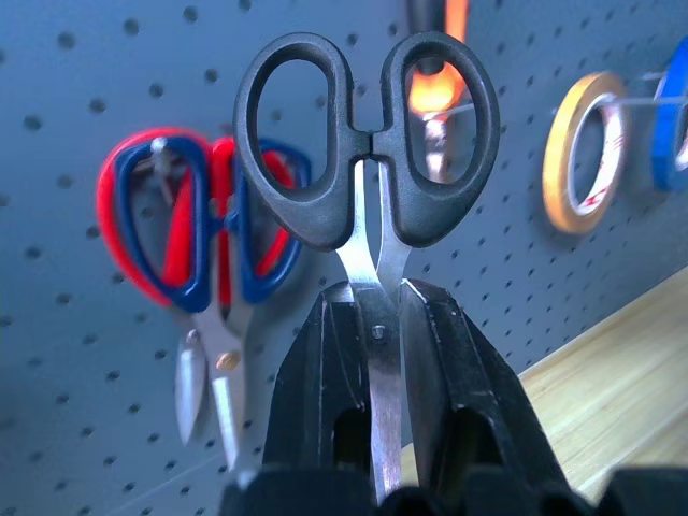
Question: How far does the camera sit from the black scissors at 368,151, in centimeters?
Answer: around 9.8 centimeters

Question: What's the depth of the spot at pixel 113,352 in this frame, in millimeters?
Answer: around 211 millimeters

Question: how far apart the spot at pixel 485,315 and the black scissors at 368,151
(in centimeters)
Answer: around 26.4 centimeters

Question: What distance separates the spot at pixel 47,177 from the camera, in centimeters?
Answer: around 17.3 centimeters

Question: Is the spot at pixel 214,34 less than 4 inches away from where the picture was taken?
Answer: no

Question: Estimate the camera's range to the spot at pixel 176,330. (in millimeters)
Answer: around 222 millimeters

